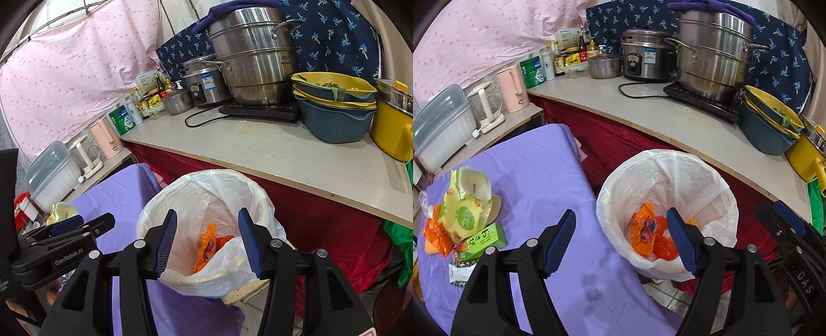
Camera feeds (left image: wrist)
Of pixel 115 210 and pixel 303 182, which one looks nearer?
pixel 303 182

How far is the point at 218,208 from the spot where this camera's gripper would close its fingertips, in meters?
0.30

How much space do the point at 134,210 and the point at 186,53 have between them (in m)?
1.02

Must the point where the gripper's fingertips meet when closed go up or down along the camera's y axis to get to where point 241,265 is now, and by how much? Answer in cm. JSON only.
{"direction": "down", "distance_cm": 8.3}

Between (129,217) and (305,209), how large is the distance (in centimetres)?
42.9

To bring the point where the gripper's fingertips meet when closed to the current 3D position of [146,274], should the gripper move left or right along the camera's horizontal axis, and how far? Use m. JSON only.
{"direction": "left", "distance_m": 0.031}

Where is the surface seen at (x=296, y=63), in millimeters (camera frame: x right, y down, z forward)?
(272, -336, 345)

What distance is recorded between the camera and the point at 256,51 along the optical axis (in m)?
0.32

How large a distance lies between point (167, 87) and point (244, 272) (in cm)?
117.3

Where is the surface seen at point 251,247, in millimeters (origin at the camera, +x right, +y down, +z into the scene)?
(25, 43, 85)

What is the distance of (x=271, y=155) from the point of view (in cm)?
32.1

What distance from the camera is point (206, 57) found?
57.9 cm

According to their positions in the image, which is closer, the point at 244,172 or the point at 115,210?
the point at 244,172

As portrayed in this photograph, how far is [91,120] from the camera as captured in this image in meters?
0.84

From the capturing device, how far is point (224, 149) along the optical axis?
0.39 meters

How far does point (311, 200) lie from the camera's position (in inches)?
10.94

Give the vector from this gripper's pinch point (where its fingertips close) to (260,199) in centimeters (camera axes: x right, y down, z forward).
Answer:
(9.0, 0.7, 13.0)

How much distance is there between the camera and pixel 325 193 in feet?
0.69

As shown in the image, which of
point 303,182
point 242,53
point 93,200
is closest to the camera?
point 303,182

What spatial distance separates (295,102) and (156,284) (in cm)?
57.1

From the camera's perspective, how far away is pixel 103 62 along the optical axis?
29.25 inches

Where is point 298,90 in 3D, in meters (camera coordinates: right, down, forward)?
(0.211, -0.193, 0.292)

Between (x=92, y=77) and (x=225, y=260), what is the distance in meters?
1.24

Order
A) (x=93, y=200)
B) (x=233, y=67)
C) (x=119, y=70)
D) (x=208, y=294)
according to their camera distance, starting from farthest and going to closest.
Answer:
1. (x=119, y=70)
2. (x=93, y=200)
3. (x=233, y=67)
4. (x=208, y=294)

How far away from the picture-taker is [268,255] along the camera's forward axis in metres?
0.07

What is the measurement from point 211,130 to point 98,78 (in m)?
0.95

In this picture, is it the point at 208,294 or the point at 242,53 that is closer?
the point at 208,294
